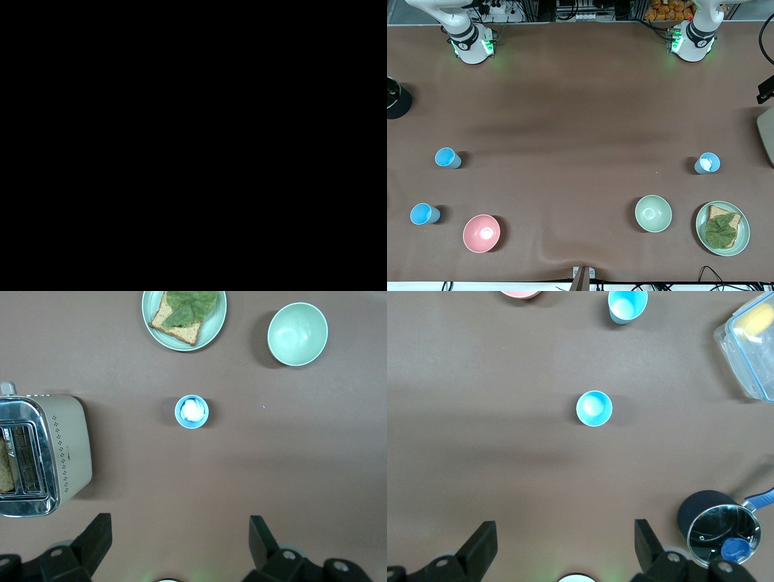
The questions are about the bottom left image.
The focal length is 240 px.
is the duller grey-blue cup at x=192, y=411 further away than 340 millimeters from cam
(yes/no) Yes.
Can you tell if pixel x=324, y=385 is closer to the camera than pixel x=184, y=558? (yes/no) Yes.
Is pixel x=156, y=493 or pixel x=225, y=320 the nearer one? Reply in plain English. That's pixel x=225, y=320.
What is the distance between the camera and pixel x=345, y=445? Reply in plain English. The camera is 626 millimeters from pixel x=345, y=445.
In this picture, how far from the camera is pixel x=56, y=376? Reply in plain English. It's 608 millimeters away.
